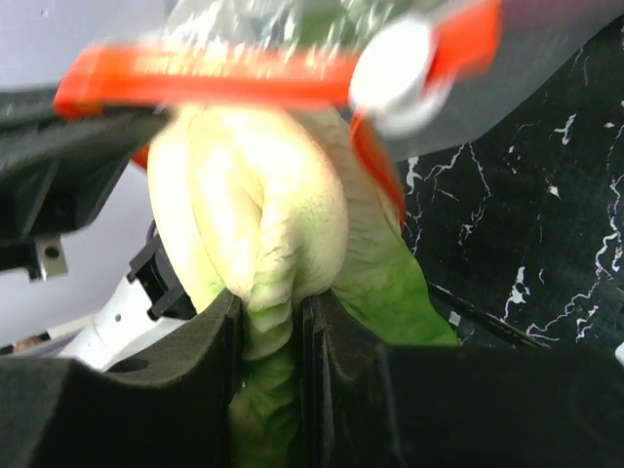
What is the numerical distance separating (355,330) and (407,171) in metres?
0.240

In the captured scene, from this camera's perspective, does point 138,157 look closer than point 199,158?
No

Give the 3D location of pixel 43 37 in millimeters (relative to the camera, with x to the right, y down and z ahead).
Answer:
(-321, -235, 493)

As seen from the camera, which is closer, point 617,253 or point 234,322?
point 234,322

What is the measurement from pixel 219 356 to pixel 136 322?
0.317 metres

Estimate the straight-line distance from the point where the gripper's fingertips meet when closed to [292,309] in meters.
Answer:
0.033

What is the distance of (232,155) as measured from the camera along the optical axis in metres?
0.118

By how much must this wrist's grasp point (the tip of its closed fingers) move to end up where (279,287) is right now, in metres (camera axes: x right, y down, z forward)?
(0.004, -0.005, -0.040)

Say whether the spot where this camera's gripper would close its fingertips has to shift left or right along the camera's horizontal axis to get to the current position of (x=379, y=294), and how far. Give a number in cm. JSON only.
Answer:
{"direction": "right", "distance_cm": 3.5}

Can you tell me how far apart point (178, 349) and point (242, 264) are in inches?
1.38

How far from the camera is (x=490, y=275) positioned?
0.289 metres

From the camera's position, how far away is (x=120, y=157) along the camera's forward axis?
0.141m

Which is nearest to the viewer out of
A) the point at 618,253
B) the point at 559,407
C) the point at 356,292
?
the point at 559,407

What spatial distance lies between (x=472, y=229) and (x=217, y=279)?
0.214 m

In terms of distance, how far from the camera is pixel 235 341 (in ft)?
0.356

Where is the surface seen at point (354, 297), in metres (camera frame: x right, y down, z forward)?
(0.014, 0.021, 0.137)

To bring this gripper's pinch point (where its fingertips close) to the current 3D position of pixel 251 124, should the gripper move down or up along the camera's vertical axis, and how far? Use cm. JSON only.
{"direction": "up", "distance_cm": 4.9}

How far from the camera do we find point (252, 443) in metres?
0.104

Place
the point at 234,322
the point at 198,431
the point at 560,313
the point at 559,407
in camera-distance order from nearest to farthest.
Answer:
the point at 559,407
the point at 198,431
the point at 234,322
the point at 560,313

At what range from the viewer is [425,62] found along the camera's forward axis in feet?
0.339

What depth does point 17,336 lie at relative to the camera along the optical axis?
626 millimetres

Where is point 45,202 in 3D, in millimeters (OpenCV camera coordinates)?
(-102, -12, 158)

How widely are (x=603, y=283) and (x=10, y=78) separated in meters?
0.613

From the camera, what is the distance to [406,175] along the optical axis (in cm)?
31.8

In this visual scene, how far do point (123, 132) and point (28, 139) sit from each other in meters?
0.026

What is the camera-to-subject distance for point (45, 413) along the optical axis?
0.032 meters

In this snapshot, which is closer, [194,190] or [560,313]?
[194,190]
